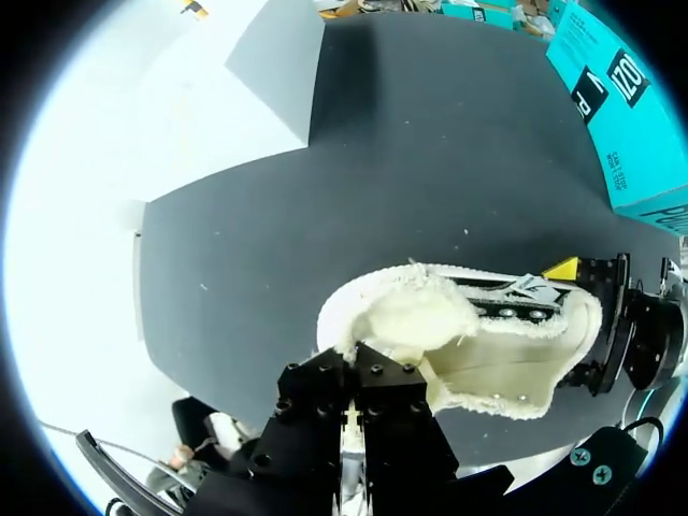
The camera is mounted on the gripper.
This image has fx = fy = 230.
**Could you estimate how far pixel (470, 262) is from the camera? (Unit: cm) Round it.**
Depth: 18cm.

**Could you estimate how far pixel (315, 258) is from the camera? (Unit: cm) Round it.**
Depth: 22cm.

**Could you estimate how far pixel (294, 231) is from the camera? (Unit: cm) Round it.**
Depth: 22cm.

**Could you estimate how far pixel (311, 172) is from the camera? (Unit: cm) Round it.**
Depth: 22cm.

